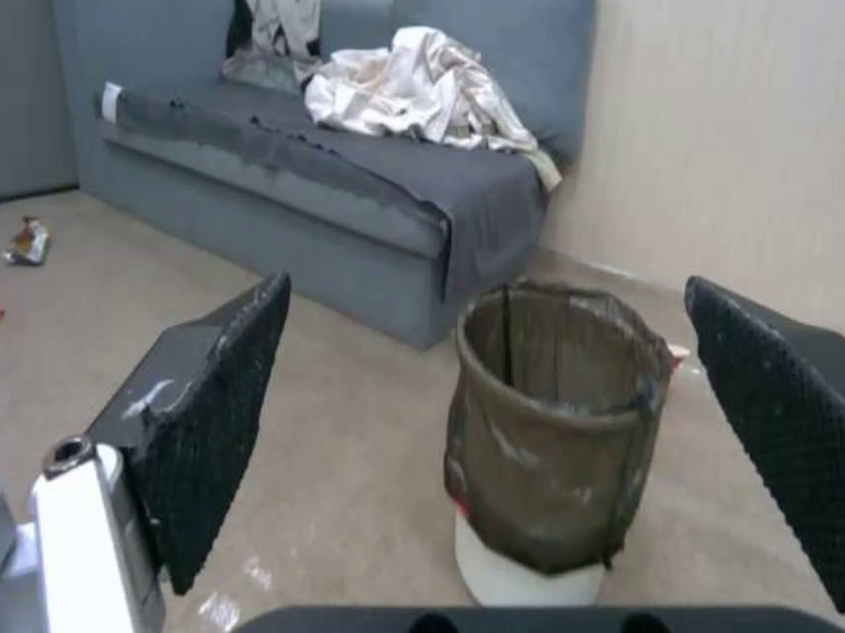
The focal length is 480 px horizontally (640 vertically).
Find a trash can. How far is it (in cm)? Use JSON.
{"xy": [566, 372], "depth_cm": 66.5}
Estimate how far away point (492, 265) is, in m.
1.121
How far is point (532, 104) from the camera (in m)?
1.385
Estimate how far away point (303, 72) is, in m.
1.706
